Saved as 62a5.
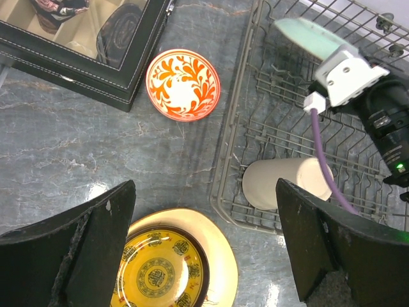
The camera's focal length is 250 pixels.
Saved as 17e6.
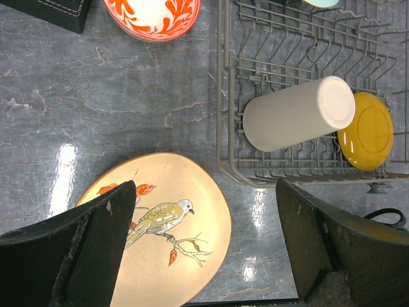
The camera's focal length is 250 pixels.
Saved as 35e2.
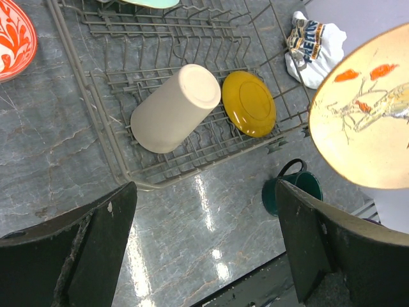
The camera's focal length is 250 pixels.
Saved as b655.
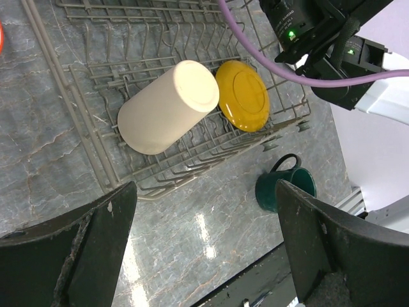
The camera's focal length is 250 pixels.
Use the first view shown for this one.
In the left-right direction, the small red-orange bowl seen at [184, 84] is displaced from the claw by 1.5 inches to the left.
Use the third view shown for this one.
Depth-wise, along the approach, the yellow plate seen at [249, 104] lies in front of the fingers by 12.7 inches.
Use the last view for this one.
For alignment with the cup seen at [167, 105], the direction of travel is left.
